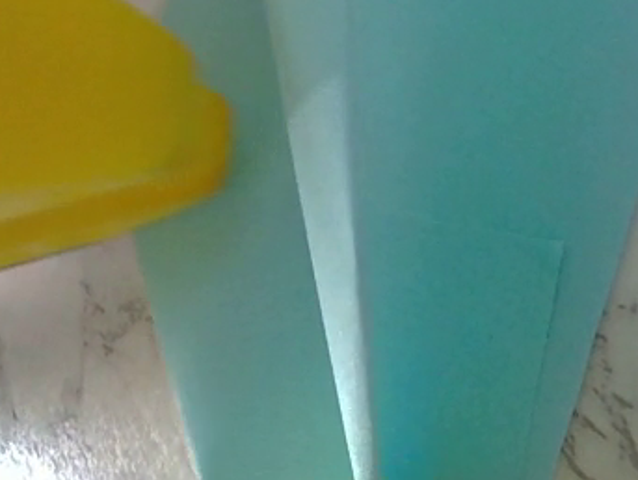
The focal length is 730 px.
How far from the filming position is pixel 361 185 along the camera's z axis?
0.112 metres

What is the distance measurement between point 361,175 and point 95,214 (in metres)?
0.039

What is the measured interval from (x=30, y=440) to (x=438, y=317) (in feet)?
0.370

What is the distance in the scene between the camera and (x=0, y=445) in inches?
7.00

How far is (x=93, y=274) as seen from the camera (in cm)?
16.2

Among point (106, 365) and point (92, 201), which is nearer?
point (92, 201)

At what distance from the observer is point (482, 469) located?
0.297 feet

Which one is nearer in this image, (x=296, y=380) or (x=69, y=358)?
(x=296, y=380)

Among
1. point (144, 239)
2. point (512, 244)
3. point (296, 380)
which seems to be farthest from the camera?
point (144, 239)

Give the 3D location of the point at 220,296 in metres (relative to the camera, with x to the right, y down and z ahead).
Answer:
(-0.017, 0.010, 0.129)

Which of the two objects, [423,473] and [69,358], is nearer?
[423,473]

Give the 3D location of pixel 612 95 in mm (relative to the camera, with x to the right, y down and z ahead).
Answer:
(35, -17, 85)

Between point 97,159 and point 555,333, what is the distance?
0.056 meters

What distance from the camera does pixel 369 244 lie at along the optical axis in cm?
10.9

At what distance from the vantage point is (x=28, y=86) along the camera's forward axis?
0.071 metres

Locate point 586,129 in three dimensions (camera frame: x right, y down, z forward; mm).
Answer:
(33, -13, 87)

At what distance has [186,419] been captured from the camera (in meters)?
0.132

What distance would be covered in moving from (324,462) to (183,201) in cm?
4.5

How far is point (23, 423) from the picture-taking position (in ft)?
0.566

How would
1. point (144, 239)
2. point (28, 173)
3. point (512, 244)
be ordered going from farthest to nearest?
point (144, 239), point (512, 244), point (28, 173)

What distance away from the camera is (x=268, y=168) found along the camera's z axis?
0.416 feet

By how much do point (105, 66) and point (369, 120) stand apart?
0.047m

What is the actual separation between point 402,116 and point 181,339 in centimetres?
5.9
